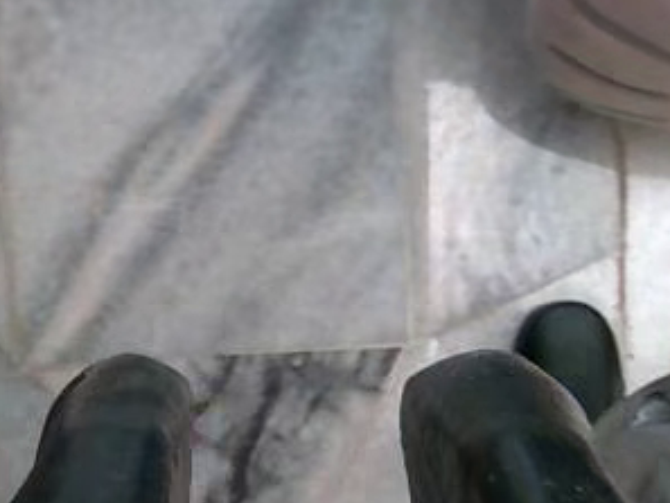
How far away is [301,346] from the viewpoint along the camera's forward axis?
64.4cm

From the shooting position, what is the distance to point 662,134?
0.639 metres

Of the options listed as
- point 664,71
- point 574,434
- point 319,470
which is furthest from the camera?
point 319,470

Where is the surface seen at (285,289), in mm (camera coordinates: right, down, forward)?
(-36, 28, 646)

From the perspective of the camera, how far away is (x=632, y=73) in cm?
49.7

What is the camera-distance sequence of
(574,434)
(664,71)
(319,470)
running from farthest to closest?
(319,470)
(664,71)
(574,434)

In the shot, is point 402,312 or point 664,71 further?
point 402,312

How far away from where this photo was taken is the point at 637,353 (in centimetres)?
63.5

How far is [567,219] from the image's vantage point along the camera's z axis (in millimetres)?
639

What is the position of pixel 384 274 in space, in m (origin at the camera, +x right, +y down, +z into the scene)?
(0.034, 0.017, 0.643)

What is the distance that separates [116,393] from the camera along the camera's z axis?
0.277ft

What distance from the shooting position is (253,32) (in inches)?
25.89

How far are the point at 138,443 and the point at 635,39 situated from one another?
0.436 m

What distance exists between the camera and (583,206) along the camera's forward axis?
2.098ft

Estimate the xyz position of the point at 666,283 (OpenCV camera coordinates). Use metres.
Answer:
(0.220, 0.023, 0.637)

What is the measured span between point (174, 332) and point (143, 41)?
0.211m

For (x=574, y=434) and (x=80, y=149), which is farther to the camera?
(x=80, y=149)

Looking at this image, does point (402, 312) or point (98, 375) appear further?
point (402, 312)

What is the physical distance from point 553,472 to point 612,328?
0.591 meters

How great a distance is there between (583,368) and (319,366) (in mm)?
175

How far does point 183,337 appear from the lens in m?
0.648

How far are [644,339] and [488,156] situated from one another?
0.162 meters

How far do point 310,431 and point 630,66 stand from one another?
1.030ft
